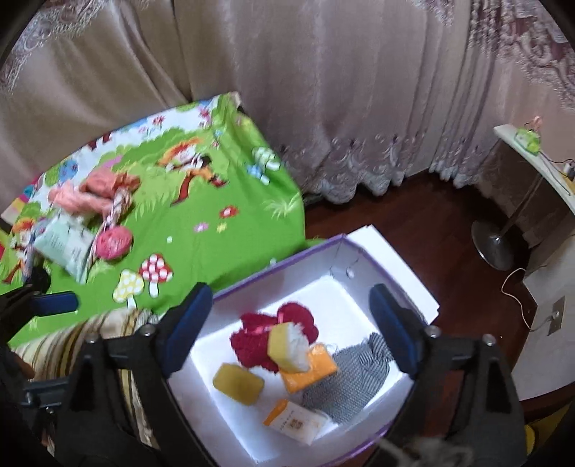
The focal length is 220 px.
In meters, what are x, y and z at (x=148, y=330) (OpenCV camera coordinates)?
(-0.057, 0.043, 0.068)

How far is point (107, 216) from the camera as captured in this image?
1.016 feet

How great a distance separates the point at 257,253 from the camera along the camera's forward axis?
0.302 metres

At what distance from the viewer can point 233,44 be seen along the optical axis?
47.6 centimetres

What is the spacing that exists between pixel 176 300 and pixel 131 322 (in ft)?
0.242

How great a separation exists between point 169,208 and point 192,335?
13.14 inches

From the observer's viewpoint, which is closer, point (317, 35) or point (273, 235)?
point (273, 235)

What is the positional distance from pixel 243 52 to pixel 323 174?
2.076 ft

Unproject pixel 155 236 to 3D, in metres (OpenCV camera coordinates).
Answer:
(-0.225, 0.023, 0.317)

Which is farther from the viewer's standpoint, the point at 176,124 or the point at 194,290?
the point at 176,124

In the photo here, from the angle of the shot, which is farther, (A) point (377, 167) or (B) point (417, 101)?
(A) point (377, 167)

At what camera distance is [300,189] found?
1.001 meters

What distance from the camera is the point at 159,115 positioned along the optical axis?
1.913 feet

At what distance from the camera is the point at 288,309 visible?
12.17 inches

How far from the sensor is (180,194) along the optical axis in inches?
15.18

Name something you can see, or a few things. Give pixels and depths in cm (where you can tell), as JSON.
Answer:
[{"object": "green play mat", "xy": [216, 252], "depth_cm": 30.3}, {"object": "labelled packet", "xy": [295, 424]}, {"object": "pale green pouch", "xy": [65, 244]}, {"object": "white backing", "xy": [288, 345], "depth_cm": 23.5}, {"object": "orange packet", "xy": [313, 370], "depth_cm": 25.0}, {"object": "plain sponge", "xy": [237, 383], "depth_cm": 24.5}]

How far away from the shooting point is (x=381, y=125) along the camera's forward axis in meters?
0.818

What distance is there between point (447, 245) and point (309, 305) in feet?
3.609
